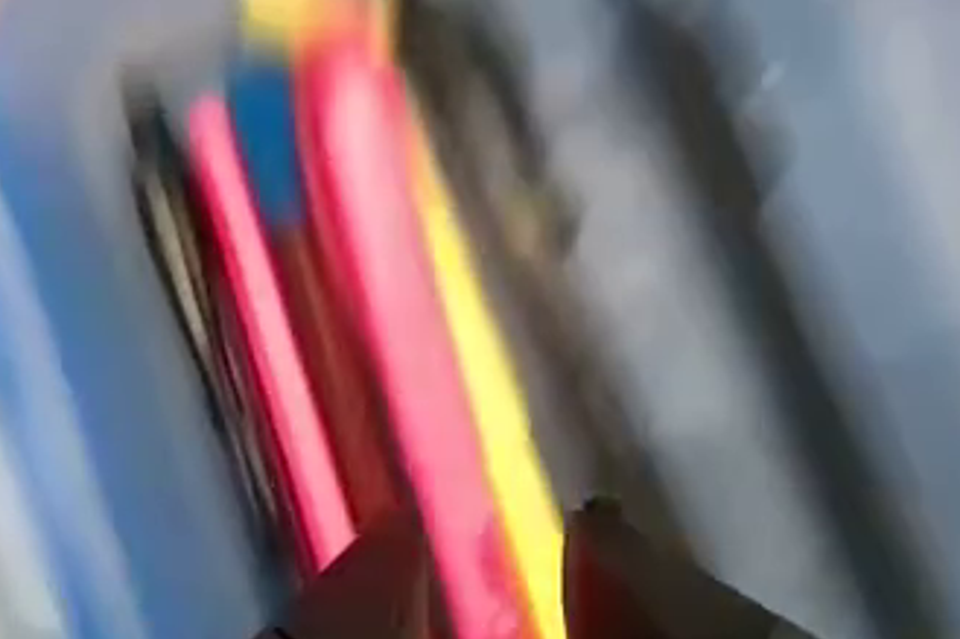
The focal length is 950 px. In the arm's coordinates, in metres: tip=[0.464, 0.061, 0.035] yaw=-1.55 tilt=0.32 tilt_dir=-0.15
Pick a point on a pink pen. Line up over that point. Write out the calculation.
Pink pen: at (351, 106)
Spot straight below the gripper: (463, 505)
Offset right in the image ≈ -0.015 m
Offset up in the image ≈ 0.052 m
Image right, in the arm's axes = (cos(yaw), sin(yaw)) = (cos(-1.55), sin(-1.55)) = (0.021, -1.000)
Image up, in the arm's axes = (-sin(yaw), cos(yaw)) = (1.000, 0.021)
Move = offset right × image right + offset up × image up = -0.015 × (0.021, -1.000) + 0.052 × (1.000, 0.021) = (0.052, 0.016) m
New position = tip + move = (0.464, 0.061) + (0.052, 0.016) = (0.516, 0.077) m
Distance to move = √(0.052² + 0.016²) = 0.054 m
Already lined up (within 0.02 m)? 0.054 ≥ 0.02, so no
